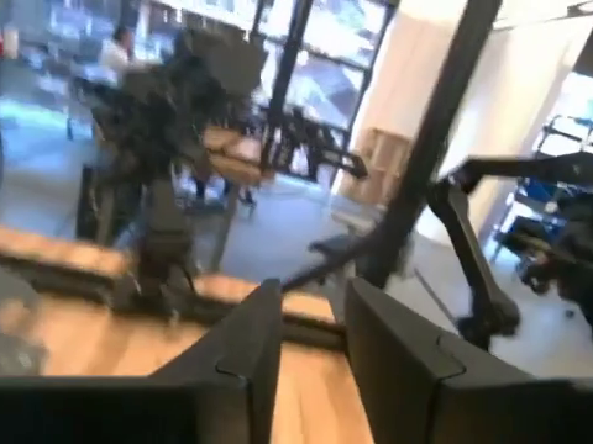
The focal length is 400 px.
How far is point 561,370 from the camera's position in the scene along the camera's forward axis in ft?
9.20

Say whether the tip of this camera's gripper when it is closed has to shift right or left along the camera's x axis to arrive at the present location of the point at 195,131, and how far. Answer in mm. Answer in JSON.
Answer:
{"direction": "left", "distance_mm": 128}

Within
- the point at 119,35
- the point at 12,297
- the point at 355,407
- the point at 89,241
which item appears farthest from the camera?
the point at 119,35

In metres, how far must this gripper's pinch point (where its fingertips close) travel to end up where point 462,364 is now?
0.05

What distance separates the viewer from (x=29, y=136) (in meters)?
4.00

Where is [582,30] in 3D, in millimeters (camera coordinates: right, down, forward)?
(2578, -1733, 3680)

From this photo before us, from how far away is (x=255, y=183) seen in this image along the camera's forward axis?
6.200 feet

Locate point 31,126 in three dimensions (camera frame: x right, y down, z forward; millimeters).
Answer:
(-2784, -1005, 4081)

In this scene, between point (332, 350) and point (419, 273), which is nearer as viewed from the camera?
point (332, 350)

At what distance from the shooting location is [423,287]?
3269 millimetres

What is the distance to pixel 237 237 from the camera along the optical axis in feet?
10.19

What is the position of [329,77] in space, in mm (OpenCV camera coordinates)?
(348, -1561, 4329)

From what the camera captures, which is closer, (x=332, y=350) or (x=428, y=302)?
(x=332, y=350)

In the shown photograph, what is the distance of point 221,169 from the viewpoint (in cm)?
185.6

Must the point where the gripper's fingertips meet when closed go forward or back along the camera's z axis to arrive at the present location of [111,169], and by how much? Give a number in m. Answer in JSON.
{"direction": "forward", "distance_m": 0.347}

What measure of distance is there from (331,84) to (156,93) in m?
4.17

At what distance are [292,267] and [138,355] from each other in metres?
2.35

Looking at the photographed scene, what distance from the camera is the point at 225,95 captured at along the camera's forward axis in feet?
1.51

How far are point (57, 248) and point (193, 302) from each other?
0.30 meters

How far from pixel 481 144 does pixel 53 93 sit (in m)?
4.36

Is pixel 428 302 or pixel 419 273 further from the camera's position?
pixel 419 273

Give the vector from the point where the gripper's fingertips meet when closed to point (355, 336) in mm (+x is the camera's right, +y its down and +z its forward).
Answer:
(7, 7, -16)

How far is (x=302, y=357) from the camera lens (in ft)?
2.20

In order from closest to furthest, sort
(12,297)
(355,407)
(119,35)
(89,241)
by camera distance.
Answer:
(12,297), (355,407), (89,241), (119,35)

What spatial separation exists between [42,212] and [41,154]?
1328mm

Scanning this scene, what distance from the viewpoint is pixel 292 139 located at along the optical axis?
2053 mm

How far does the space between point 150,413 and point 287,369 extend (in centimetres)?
63.3
